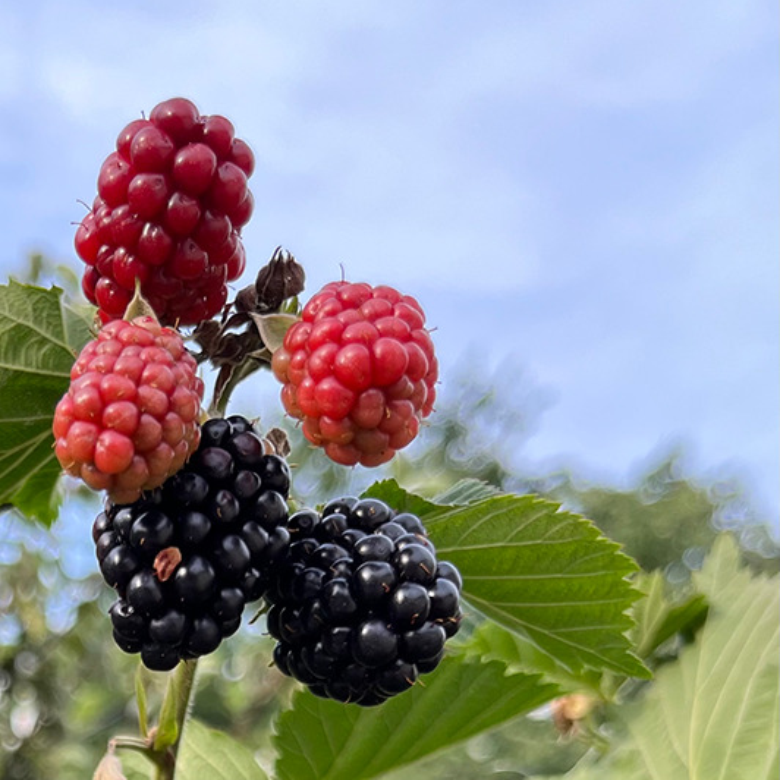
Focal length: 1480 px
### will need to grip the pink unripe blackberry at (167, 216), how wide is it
Roughly 0.6 inches.

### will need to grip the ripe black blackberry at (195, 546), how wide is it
Roughly 0.7 inches.

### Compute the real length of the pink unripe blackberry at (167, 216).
Approximately 0.9 inches.

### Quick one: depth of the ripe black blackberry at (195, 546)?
5.4 inches, roughly.

